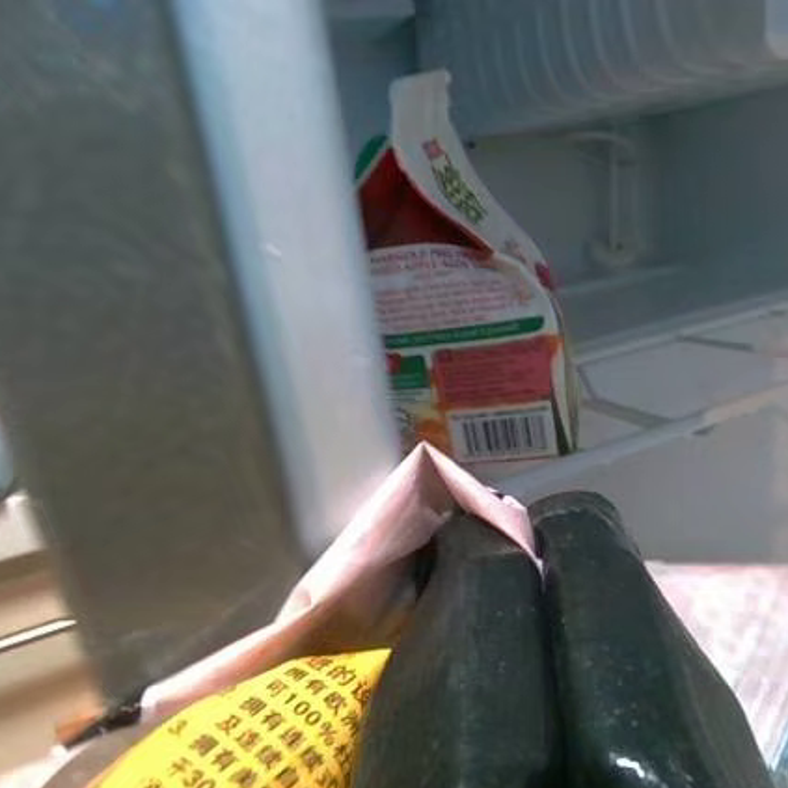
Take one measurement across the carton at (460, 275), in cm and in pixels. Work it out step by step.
Physical span ≈ 9.4 cm
Endpoints: (418, 73), (500, 461)
Span in pixels = √((500 − 418)² + (461 − 73)²) = 397 px
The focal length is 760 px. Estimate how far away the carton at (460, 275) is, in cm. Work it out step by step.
Distance = focal length × physical span ÷ span in pixels = 760 × 9.4 ÷ 397 = 18.0 cm
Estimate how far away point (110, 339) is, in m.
0.088
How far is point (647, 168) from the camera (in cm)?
47.2
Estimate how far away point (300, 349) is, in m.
0.090
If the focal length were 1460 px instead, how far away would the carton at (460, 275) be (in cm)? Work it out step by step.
Distance = focal length × physical span ÷ span in pixels = 1460 × 9.4 ÷ 397 = 34.6 cm
